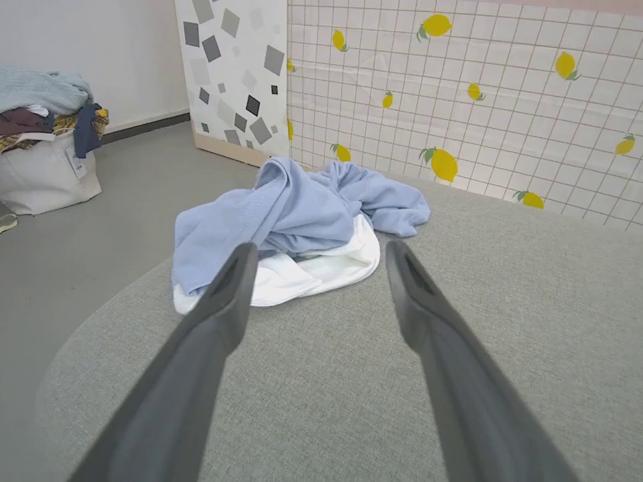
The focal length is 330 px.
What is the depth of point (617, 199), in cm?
78.6
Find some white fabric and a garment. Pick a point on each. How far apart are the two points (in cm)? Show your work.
White fabric: pixel (29, 176), depth ≈ 100.3 cm
Garment: pixel (291, 215), depth ≈ 28.5 cm
Difference across the image ≈ 88.0 cm
Depth difference = 100.3 - 28.5 = 71.8 cm
Total distance = sqrt(difference across the image^2 + depth difference^2) = sqrt(88.0^2 + 71.8^2) = 113.6 cm
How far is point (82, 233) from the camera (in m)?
1.037
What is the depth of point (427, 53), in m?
0.869
